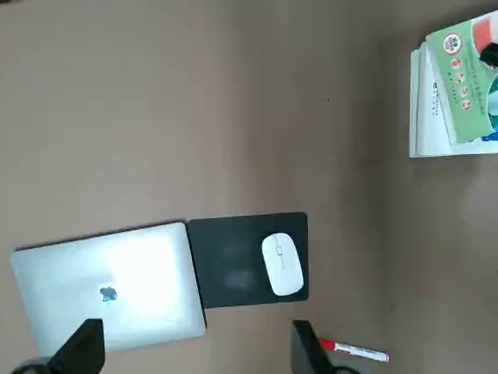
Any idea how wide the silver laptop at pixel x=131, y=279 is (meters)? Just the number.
0.207

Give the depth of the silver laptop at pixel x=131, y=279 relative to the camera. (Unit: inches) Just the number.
23.2

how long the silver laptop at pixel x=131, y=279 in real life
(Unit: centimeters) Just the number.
30.2

